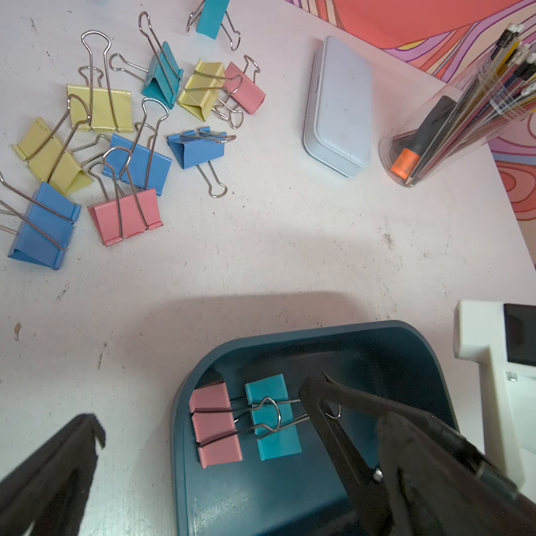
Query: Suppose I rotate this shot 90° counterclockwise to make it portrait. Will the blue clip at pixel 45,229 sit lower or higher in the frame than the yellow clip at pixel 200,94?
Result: lower
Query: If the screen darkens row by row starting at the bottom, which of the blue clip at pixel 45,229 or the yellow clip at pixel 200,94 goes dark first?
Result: the blue clip
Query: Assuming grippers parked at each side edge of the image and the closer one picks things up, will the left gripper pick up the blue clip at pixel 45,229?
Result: yes
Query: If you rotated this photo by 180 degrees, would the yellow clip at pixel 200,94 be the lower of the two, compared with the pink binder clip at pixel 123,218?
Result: yes
